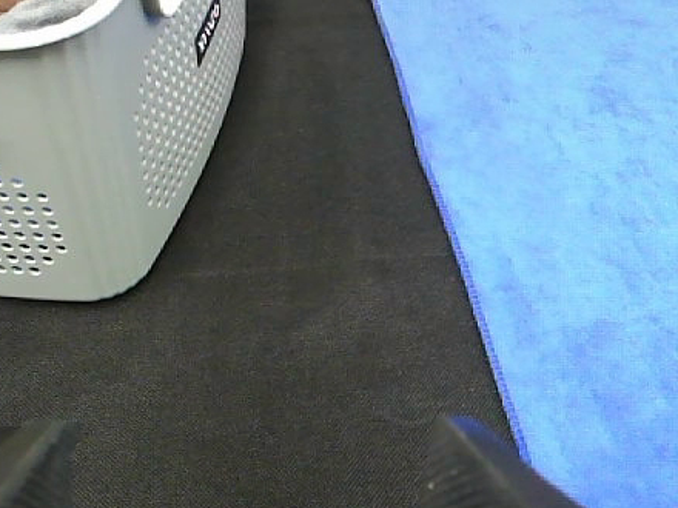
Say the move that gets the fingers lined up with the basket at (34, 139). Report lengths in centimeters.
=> 9.6 left, 0.4 up
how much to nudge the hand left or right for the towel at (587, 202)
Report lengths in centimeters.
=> 23.0 right
